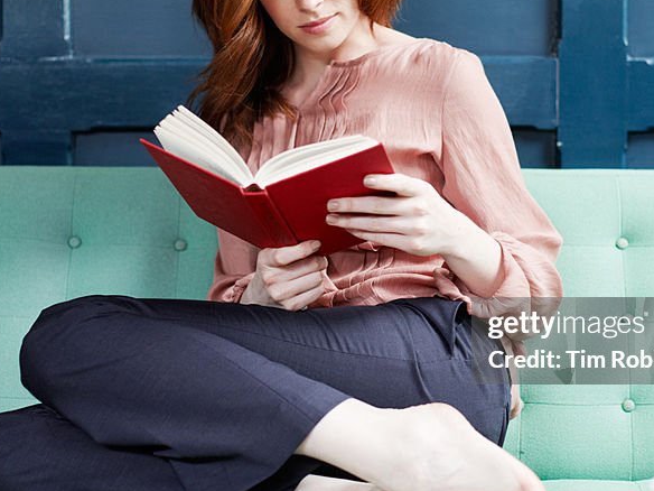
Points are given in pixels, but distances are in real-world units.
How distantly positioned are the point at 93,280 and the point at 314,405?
2.09ft

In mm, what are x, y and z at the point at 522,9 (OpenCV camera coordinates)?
(382, -461, 1955)

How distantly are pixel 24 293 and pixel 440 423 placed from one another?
0.81 metres

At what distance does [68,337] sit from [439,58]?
656 mm

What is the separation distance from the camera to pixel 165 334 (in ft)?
4.02

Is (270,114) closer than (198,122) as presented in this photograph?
No

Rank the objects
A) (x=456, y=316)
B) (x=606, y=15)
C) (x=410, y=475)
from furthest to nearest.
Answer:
(x=606, y=15) > (x=456, y=316) > (x=410, y=475)

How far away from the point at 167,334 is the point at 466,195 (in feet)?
1.53

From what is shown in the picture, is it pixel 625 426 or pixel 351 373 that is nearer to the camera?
pixel 351 373

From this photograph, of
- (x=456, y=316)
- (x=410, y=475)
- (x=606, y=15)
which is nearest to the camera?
(x=410, y=475)

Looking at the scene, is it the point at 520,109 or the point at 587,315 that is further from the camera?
the point at 520,109

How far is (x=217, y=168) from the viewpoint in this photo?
121 cm

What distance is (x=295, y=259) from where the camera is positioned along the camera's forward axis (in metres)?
1.30

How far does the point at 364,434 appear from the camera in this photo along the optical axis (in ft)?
3.64

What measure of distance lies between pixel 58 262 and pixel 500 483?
889 millimetres

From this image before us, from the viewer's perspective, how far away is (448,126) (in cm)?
144

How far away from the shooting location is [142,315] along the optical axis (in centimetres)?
131

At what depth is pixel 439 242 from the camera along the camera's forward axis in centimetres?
126

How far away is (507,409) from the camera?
1.38 meters

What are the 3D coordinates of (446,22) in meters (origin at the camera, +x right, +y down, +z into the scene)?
(0.23, -0.43, 1.96)

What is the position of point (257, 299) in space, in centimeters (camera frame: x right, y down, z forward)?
(-10, 8, 142)

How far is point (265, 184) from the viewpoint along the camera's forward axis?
1.17 meters

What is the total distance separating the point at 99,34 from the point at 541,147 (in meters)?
0.90
